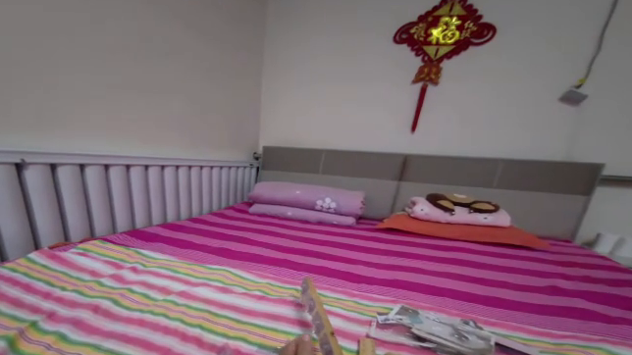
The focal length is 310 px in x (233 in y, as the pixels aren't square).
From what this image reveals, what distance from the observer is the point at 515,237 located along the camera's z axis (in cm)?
160.9

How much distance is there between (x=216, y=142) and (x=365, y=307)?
1.66 metres

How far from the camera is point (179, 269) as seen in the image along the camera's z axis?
854mm

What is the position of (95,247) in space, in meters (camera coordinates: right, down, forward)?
(-0.746, 0.303, 0.925)

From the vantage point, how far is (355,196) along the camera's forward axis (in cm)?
186.1

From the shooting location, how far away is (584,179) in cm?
215.0

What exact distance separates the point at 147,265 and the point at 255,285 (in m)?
0.36

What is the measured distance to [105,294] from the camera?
2.114 ft

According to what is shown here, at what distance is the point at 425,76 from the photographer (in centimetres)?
224.1

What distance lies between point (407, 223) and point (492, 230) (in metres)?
0.41

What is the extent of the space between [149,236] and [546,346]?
1332 millimetres

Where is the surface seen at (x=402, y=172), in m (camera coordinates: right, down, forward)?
(0.563, -0.022, 2.216)

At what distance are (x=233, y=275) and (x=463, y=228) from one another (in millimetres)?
1286

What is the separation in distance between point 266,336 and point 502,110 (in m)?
2.29

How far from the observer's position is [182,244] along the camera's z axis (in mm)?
1136

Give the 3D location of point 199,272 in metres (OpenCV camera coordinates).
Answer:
(-0.351, 0.374, 0.841)

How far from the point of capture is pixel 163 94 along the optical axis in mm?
1774

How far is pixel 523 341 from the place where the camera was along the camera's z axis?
2.102ft
